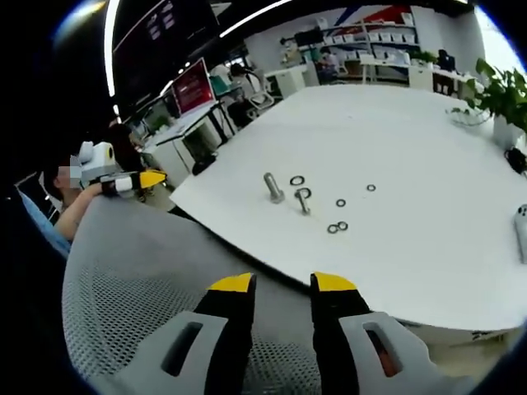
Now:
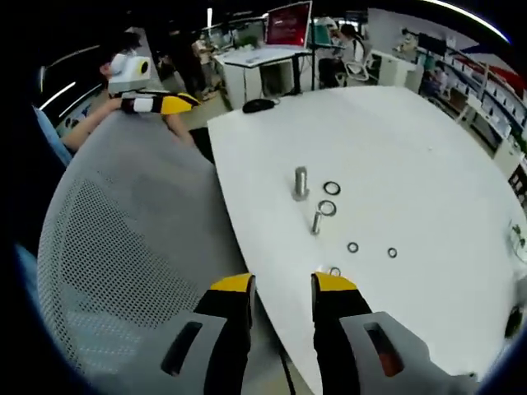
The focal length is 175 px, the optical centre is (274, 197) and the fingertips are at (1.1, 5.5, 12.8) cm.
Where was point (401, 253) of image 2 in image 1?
[378, 185]
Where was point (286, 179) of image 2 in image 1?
[260, 194]
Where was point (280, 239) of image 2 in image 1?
[284, 232]
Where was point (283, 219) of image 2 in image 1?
[276, 219]
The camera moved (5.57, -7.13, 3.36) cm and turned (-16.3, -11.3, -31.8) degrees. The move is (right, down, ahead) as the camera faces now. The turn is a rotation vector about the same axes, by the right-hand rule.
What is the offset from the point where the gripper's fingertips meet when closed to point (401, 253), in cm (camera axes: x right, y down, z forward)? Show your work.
In image 1: (378, 185)
Lens distortion: too large to triangulate
Depth ≈ 23.2 cm
Right of the camera ≈ 21.9 cm
Down from the camera ≈ 9.7 cm
Offset = (right, down, depth) - fingertips = (21.9, 9.7, 23.2) - (1.1, 5.5, 12.8) = (20.8, 4.2, 10.4) cm
Between the fingers? no
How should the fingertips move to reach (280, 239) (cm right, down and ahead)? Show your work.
In image 1: (284, 232)
Lens distortion: small
Without the rotation = (284, 232) rotated by (16.3, 11.3, 31.8) degrees = (311, 194)
Parallax in y = 194 - 239 = -45 px
Pixels from centre = 194 - 197 = -3 px
Depth = (focal length * move down - pixels from centre * move ahead) / parallax = (175 * (-7.13) - (-3) * 3.36) / (-45) = (-1247.75 - (-10.08)) / (-45) = -1237.67 / (-45) = 27.5 cm
Right of the camera ≈ 0.9 cm
Down from the camera ≈ 6.8 cm
Offset = (right, down, depth) - fingertips = (0.9, 6.8, 27.5) - (1.1, 5.5, 12.8) = (-0.2, 1.3, 14.7) cm
Between the fingers? no
